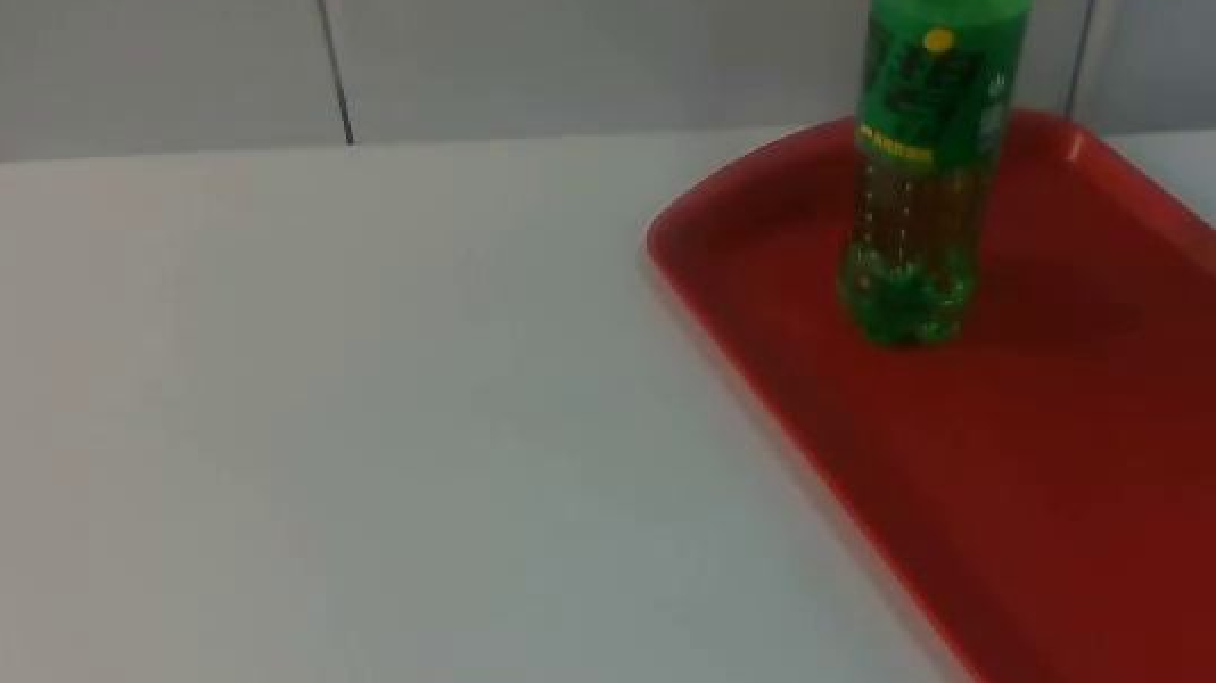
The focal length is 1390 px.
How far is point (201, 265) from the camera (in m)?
0.668
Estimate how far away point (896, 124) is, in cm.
55.5
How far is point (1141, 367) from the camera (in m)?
0.628
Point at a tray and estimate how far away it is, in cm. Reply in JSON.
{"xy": [1151, 492], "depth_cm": 57.3}
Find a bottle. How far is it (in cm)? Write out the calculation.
Location: (943, 48)
Edges: (860, 148), (993, 164)
Size in the image = √((993 - 860)² + (164 - 148)²) = 134 px
Real size ≈ 5.4 cm
Distance from the camera = focal length × real size / size in the image = 1390 × 5.4 / 134 = 56.0 cm
